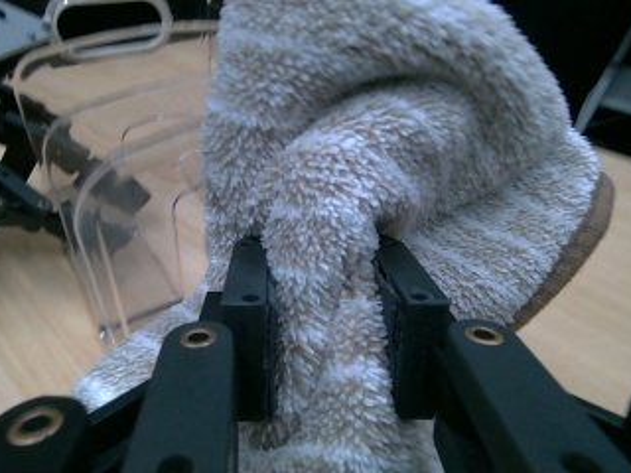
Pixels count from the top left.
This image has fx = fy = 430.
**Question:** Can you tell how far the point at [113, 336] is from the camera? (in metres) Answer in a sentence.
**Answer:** The distance between the lens and the point at [113, 336] is 0.222 m.

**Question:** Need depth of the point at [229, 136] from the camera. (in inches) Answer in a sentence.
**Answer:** The point at [229, 136] sits 3.8 in from the camera.

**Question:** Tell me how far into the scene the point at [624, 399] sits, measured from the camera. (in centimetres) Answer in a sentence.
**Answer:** The camera is separated from the point at [624, 399] by 23.1 cm.

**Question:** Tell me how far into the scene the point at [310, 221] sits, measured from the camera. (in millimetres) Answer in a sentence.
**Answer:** Along the camera's viewing axis, the point at [310, 221] is 84 mm out.

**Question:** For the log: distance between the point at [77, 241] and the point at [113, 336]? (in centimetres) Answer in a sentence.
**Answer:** The direct distance between the point at [77, 241] and the point at [113, 336] works out to 5.7 cm.

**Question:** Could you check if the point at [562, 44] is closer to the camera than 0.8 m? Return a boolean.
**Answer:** False

